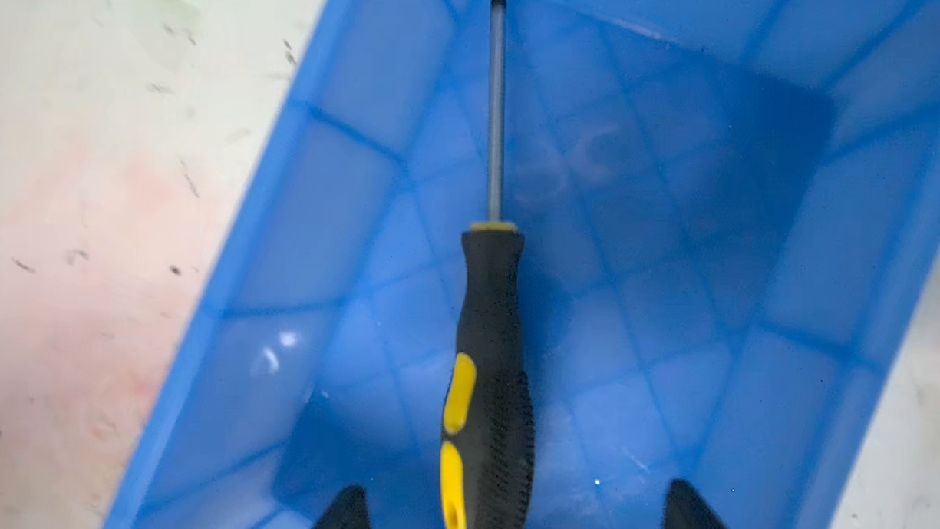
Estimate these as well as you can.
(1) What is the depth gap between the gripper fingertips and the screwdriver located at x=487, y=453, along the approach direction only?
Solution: 2.7 cm.
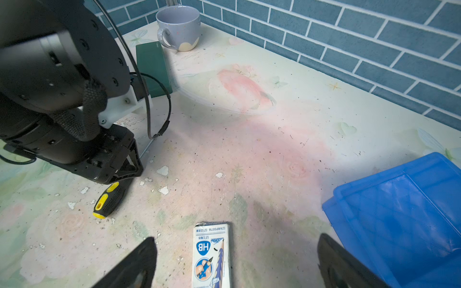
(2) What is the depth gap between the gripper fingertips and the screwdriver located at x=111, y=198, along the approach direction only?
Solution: 12.2 cm.
